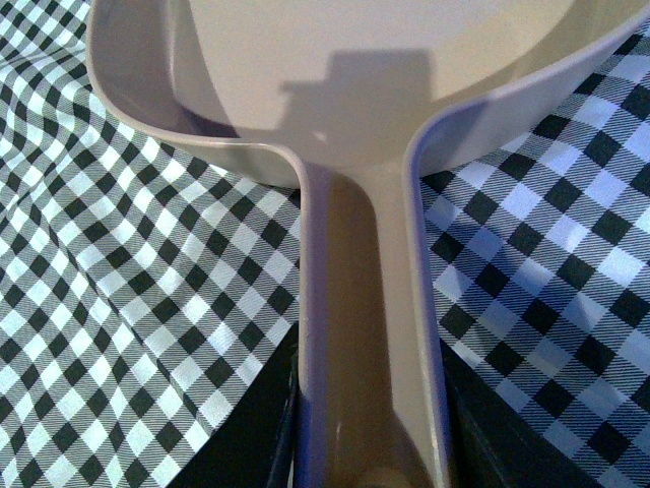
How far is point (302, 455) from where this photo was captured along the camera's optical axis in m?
0.07

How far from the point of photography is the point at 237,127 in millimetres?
179

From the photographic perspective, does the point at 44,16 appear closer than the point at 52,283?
No

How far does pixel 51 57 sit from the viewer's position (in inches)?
9.56

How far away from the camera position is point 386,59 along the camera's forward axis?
0.563ft

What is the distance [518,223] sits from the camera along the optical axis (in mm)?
152

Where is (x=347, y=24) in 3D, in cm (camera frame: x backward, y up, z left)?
(-18.1, 10.1, -1.0)

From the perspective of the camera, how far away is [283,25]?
0.19m

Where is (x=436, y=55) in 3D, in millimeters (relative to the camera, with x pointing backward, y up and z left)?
(-166, 80, -46)

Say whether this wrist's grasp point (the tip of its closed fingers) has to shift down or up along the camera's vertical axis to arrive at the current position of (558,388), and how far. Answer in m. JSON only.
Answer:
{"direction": "down", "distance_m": 0.026}

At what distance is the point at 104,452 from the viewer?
0.600 feet

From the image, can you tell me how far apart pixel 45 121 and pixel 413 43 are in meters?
0.21

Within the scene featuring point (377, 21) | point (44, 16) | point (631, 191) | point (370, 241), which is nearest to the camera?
point (370, 241)

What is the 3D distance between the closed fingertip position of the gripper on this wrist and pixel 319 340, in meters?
0.02

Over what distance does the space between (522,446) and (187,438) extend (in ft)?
0.49

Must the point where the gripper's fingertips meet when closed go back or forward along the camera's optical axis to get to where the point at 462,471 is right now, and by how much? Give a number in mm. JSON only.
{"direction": "back", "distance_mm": 28}

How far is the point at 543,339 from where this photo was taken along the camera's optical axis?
0.14 metres

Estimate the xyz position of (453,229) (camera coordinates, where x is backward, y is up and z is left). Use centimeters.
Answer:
(-15.8, 0.8, -5.0)

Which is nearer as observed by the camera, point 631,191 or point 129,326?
point 631,191

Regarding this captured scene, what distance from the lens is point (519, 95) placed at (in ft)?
0.30

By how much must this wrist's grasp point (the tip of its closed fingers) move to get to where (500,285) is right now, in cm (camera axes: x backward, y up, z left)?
(-4.7, 0.8, -5.6)

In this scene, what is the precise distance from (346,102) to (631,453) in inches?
6.32

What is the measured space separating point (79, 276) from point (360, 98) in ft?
0.55

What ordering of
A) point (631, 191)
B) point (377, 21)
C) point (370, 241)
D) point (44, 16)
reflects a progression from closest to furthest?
point (370, 241)
point (631, 191)
point (377, 21)
point (44, 16)

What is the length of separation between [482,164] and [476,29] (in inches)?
2.18

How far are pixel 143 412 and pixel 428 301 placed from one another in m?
0.15

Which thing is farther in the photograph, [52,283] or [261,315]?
[52,283]
